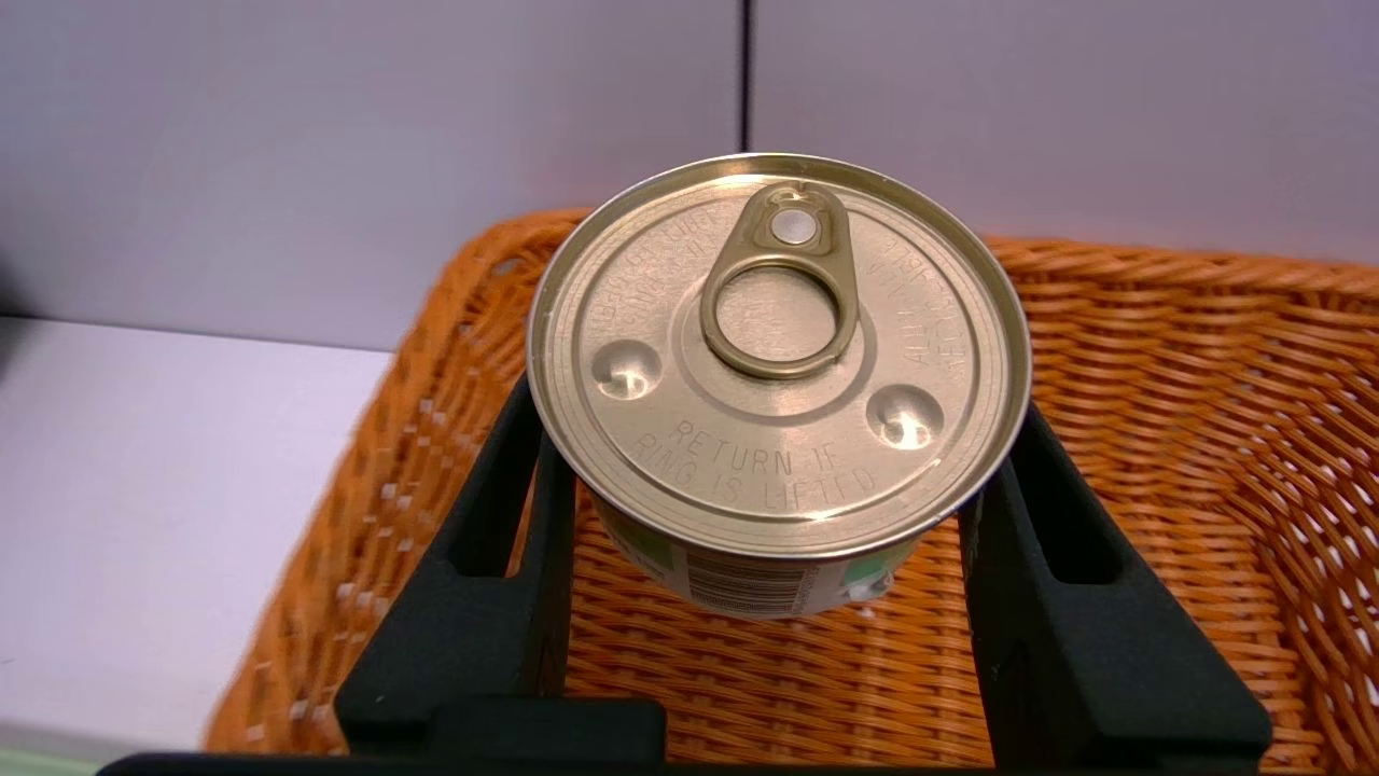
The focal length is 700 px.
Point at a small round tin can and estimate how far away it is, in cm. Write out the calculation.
Pixel: (778, 337)
Endpoints: (602, 207), (937, 523)
Size in pixels = sqrt((937 - 602)^2 + (523 - 207)^2) = 461 px
Actual size ≈ 6.7 cm
Distance = focal length * actual size / size in pixels = 700 * 6.7 / 461 = 10.2 cm
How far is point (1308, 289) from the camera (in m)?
0.196
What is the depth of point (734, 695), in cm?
21.3
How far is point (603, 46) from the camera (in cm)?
18.8
